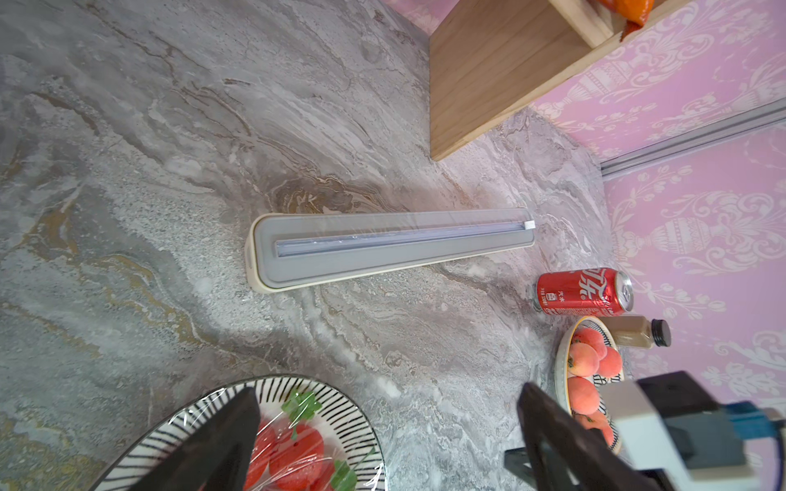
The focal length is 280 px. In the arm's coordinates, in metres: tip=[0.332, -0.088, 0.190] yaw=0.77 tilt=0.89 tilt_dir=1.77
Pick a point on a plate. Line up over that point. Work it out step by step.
Plate: pixel (339, 422)
Going straight down, the gripper lands at: (277, 347)
Error right in the picture ≈ 0.051 m
Error up in the picture ≈ -0.058 m
Picture right, in the arm's axes = (cos(yaw), sin(yaw)) = (cos(0.77), sin(0.77)) = (0.718, 0.696)
Picture up, in the arm's axes = (-sin(yaw), cos(yaw)) = (-0.696, 0.718)
Move = error right * picture right + error up * picture up = 0.051 * (0.718, 0.696) + (-0.058) * (-0.696, 0.718) = (0.077, -0.006) m
Target = tip + move = (0.332, -0.088) + (0.077, -0.006) = (0.409, -0.094) m
Distance to move = sqrt(0.077^2 + (-0.006)^2) = 0.077 m
Lined up before the move (within 0.02 m)? 0.077 >= 0.02, so no
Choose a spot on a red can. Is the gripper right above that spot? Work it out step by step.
Red can: pixel (585, 292)
Going straight down, the gripper lands at: (277, 347)
Error right in the picture ≈ 0.399 m
Error up in the picture ≈ 0.055 m
Picture right, in the arm's axes = (cos(yaw), sin(yaw)) = (cos(0.77), sin(0.77)) = (0.718, 0.696)
Picture up, in the arm's axes = (-sin(yaw), cos(yaw)) = (-0.696, 0.718)
Move = error right * picture right + error up * picture up = 0.399 * (0.718, 0.696) + 0.055 * (-0.696, 0.718) = (0.248, 0.317) m
Target = tip + move = (0.332, -0.088) + (0.248, 0.317) = (0.580, 0.229) m
Distance to move = sqrt(0.248^2 + 0.317^2) = 0.402 m
Lined up (within 0.02 m)? 0.402 >= 0.02, so no
